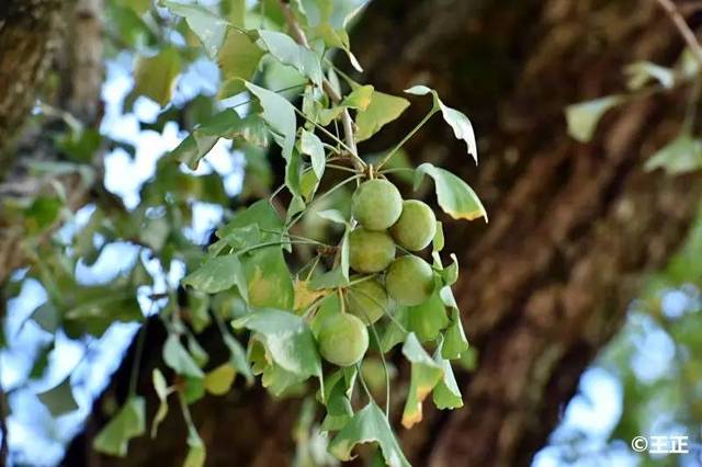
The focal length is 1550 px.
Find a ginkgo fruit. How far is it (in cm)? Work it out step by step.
Location: (342, 339)
Endpoints: (342, 312), (343, 365)
Apparent size = sqrt((343 - 342)**2 + (365 - 312)**2) = 53 px
Physical size ~ 2.5 cm
Depth = focal length * physical size / apparent size = 1550 * 2.5 / 53 = 73.1 cm
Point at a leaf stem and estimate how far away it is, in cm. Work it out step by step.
Location: (407, 137)
Endpoints: (376, 169), (436, 107)
Apparent size = sqrt((436 - 376)**2 + (169 - 107)**2) = 86 px
Physical size ~ 4.4 cm
Depth = focal length * physical size / apparent size = 1550 * 4.4 / 86 = 79.3 cm
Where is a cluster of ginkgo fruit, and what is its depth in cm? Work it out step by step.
Location: (378, 266)
Endpoints: (343, 365), (405, 201)
Apparent size = sqrt((405 - 343)**2 + (365 - 201)**2) = 175 px
Physical size ~ 8.6 cm
Depth = focal length * physical size / apparent size = 1550 * 8.6 / 175 = 76.2 cm
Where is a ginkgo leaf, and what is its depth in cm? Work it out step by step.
Location: (418, 379)
Endpoints: (414, 333), (415, 423)
Apparent size = sqrt((415 - 414)**2 + (423 - 333)**2) = 90 px
Physical size ~ 4.3 cm
Depth = focal length * physical size / apparent size = 1550 * 4.3 / 90 = 74.1 cm
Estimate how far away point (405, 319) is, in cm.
80.2
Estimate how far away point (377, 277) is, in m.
0.781
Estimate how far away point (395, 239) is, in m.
0.773
